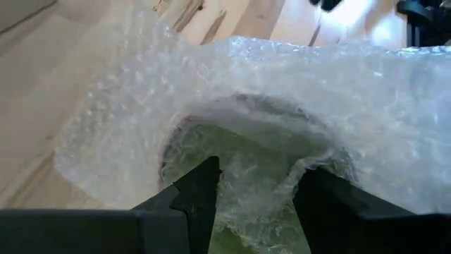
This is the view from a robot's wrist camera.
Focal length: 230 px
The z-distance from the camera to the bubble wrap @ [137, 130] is 20cm.
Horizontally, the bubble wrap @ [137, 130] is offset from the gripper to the left.
